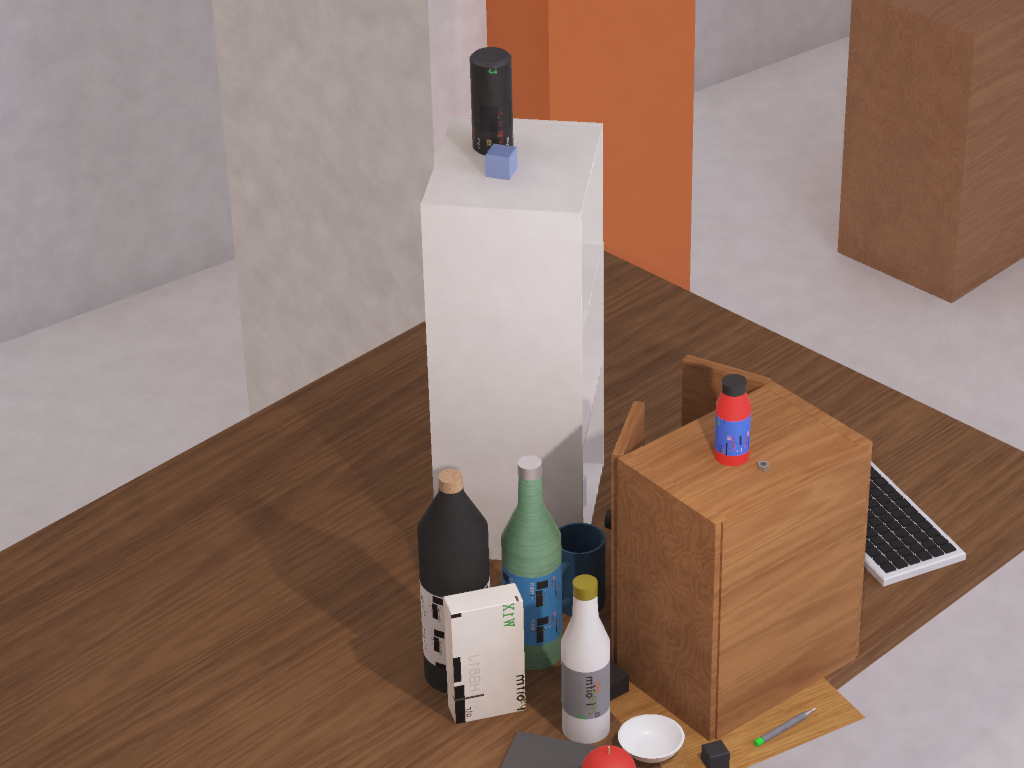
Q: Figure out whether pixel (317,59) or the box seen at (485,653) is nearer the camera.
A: the box seen at (485,653)
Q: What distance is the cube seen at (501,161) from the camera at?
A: 3.36 m
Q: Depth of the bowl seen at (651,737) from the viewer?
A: 3.31 m
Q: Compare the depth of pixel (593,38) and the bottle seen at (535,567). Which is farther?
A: pixel (593,38)
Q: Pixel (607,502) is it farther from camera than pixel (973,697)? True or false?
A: false
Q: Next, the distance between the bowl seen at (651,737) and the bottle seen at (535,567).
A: 0.26 m
